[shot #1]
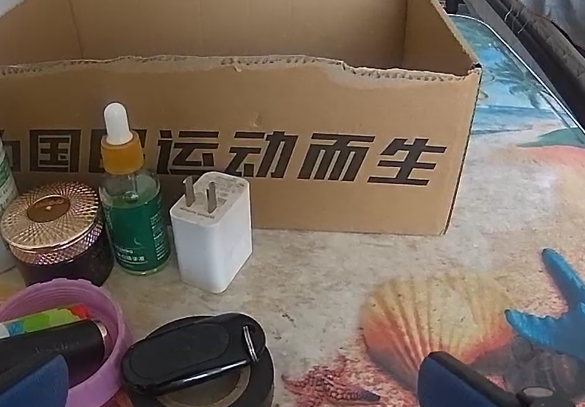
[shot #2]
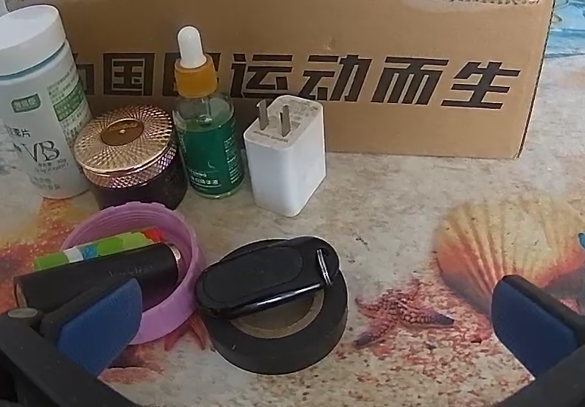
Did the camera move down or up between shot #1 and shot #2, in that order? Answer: Down
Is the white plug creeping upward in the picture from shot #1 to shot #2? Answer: Yes
